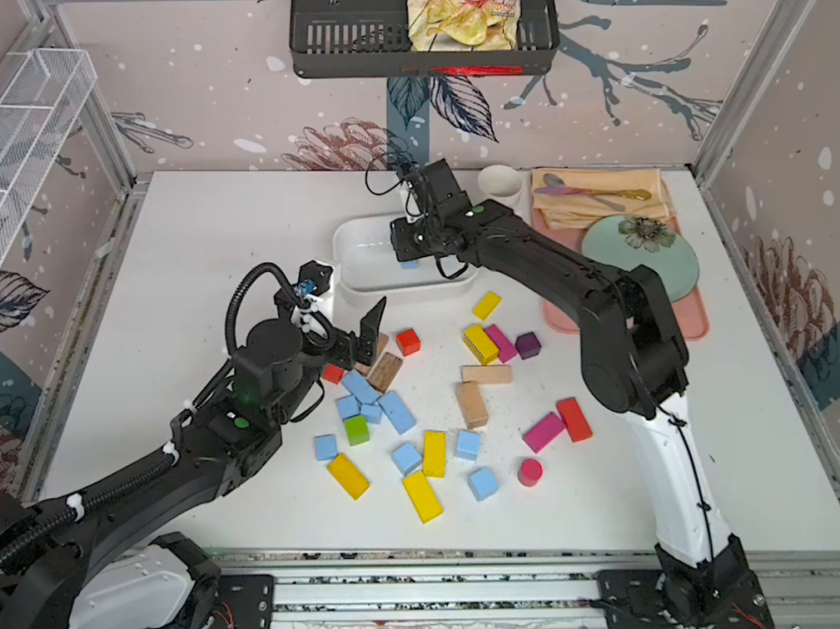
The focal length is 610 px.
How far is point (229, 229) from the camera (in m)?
1.149
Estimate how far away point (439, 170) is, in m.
0.806
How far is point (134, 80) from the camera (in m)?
1.089
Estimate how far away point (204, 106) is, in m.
1.143
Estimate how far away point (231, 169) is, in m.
1.249
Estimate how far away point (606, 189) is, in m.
1.180
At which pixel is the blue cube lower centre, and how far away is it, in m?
(405, 456), 0.855 m
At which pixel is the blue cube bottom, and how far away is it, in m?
(484, 483), 0.832 m
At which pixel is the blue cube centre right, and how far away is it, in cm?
(469, 443), 87.5 cm
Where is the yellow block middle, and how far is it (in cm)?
(435, 448), 86.9 cm
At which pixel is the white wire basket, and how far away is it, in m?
(37, 94), 0.914 m
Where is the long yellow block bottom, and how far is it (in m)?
(426, 503), 0.822 m
